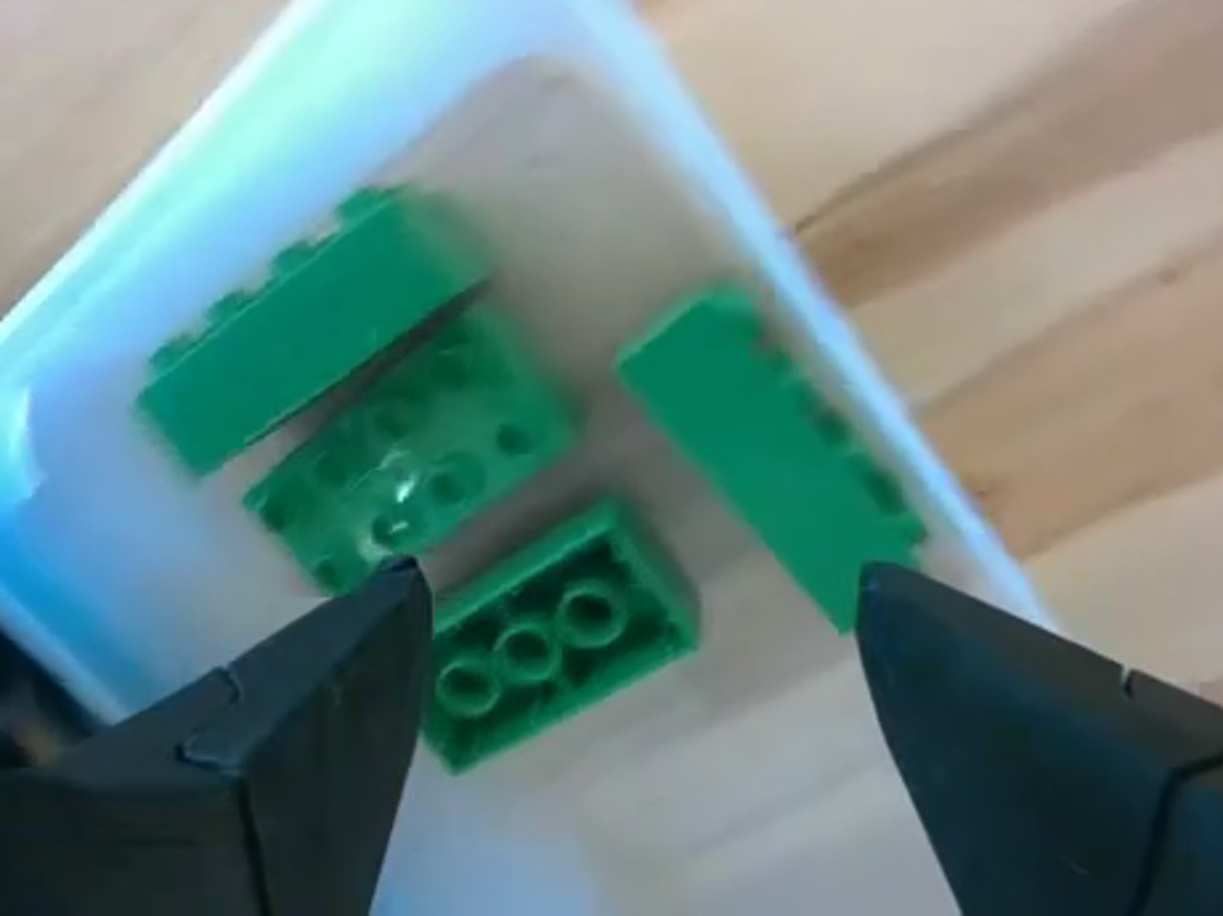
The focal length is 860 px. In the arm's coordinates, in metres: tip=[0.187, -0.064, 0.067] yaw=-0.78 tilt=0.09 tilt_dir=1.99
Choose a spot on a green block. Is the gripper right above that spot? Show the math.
Green block: pixel (571, 619)
Spot straight below the gripper: (649, 430)
Offset right in the picture ≈ -0.014 m
Offset up in the picture ≈ -0.035 m
Picture right, in the arm's axes = (cos(yaw), sin(yaw)) = (cos(-0.78), sin(-0.78)) = (0.711, -0.703)
Picture up, in the arm's axes = (-sin(yaw), cos(yaw)) = (0.703, 0.711)
Move = offset right * picture right + offset up * picture up = -0.014 * (0.711, -0.703) + (-0.035) * (0.703, 0.711) = (-0.035, -0.015) m
Goal = tip + move = (0.187, -0.064) + (-0.035, -0.015) = (0.152, -0.079) m
Length of the move = sqrt((-0.035)^2 + (-0.015)^2) = 0.038 m
Lined up (within 0.02 m)? 0.038 >= 0.02, so no
